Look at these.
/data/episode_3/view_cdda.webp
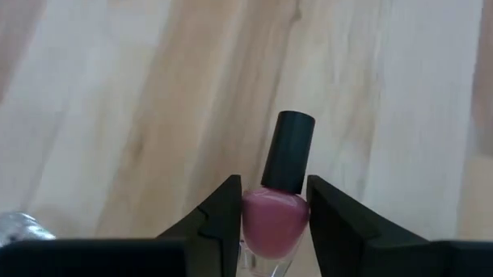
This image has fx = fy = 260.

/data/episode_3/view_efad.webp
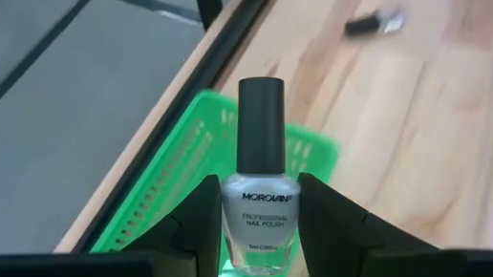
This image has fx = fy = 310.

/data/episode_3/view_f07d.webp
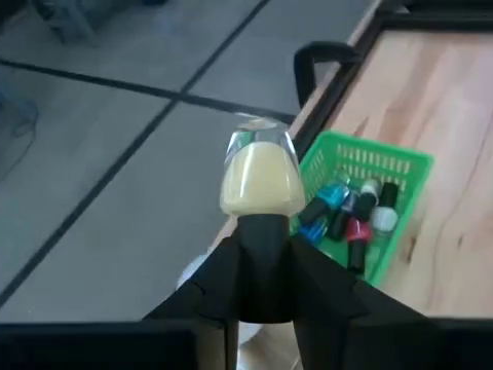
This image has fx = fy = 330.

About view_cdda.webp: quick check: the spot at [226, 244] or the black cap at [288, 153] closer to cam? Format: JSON {"answer": "spot at [226, 244]"}
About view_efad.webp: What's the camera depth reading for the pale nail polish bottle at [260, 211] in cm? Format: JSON {"answer_cm": 9.0}
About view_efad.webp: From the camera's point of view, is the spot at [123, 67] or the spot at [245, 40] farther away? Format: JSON {"answer": "spot at [123, 67]"}
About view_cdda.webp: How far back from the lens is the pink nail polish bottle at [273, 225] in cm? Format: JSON {"answer_cm": 9.0}
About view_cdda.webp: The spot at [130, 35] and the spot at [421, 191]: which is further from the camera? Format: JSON {"answer": "spot at [130, 35]"}
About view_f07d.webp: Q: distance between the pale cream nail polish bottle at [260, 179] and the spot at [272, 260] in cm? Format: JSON {"answer_cm": 2.4}
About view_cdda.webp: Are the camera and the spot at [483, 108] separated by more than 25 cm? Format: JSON {"answer": false}
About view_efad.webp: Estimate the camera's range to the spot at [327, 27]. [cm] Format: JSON {"answer_cm": 32.8}
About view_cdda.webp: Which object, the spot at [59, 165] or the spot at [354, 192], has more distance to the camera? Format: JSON {"answer": "spot at [59, 165]"}
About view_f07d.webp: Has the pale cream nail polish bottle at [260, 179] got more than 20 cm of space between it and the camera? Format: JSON {"answer": false}
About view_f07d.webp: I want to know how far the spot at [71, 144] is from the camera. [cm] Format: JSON {"answer_cm": 222.9}
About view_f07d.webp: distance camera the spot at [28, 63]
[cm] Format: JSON {"answer_cm": 330.2}
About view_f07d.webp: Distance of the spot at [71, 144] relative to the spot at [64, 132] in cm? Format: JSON {"answer_cm": 19.2}
